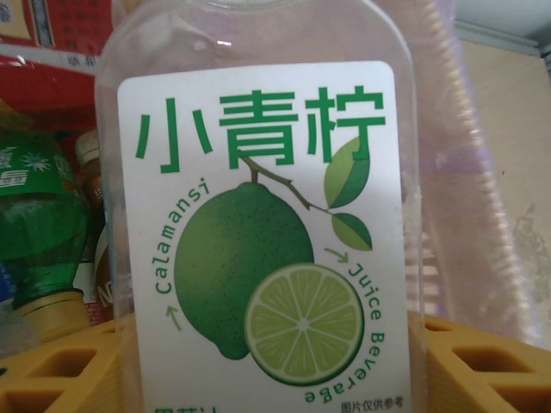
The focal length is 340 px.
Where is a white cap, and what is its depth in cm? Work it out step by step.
Location: (87, 146)
Opposite edges: (84, 133), (90, 160)
Size in pixels = sqrt((90 - 84)^2 + (160 - 133)^2) = 28 px
Real size ≈ 1.5 cm
Distance = focal length * real size / size in pixels = 340 * 1.5 / 28 = 18.2 cm
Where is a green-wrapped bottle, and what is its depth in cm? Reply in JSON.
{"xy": [43, 204], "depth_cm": 16.1}
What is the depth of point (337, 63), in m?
0.06
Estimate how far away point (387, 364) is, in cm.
6.0
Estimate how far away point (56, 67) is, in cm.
13.6
